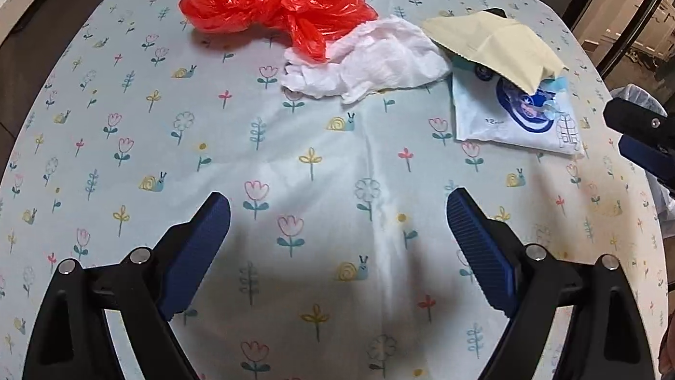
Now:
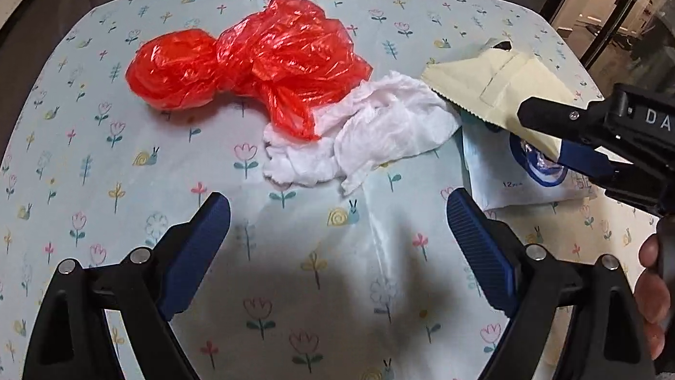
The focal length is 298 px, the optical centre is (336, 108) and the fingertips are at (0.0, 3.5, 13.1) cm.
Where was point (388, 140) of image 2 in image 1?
[384, 65]
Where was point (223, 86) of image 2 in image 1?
[257, 18]
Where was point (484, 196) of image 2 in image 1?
[468, 129]
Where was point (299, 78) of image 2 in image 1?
[318, 13]
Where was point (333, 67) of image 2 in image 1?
[345, 7]
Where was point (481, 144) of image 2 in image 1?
[469, 87]
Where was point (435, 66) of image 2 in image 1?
[432, 21]
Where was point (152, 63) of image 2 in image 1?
out of view
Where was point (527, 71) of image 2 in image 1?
[512, 29]
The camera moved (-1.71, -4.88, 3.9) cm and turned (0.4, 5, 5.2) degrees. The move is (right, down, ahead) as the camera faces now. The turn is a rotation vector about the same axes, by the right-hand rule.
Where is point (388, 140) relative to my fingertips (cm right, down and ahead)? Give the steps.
Match in image 1: (384, 65)
Lens distortion: small
With the camera's turn undone = (384, 65) rotated by (-0.4, -5, -5.2) degrees = (354, 65)
Parallax in y = 65 - 140 = -75 px
Pixels from centre = 65 - 108 = -43 px
Depth = (focal length × move down - pixels from centre × move ahead) / parallax = (298 × (-4.88) - (-43) × 3.9) / (-75) = (-1454.24 - (-167.7)) / (-75) = -1286.54 / (-75) = 17.2 cm
Right of the camera = (x - centre x) × depth / focal length = (388 - 336) × 17.2 / 298 = 3.0 cm
Down from the camera = (y - centre y) × depth / focal length = (140 - 108) × 17.2 / 298 = 1.8 cm
From the fingertips = (right, down, depth) - fingertips = (3.0, 1.8, 17.2) - (0.0, 3.5, 13.1) = (3.0, -1.7, 4.1) cm
Would the fingertips close on that exact spot? no
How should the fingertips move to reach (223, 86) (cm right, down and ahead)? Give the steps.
Match in image 1: (257, 18)
Lens distortion: too large to triangulate
Depth by eye ≈ 17.8 cm
Right of the camera ≈ -7.1 cm
Down from the camera ≈ -1.4 cm
From the fingertips = (right, down, depth) - fingertips = (-7.1, -1.4, 17.8) - (0.0, 3.5, 13.1) = (-7.1, -4.9, 4.7) cm
Would the fingertips close on that exact spot? no
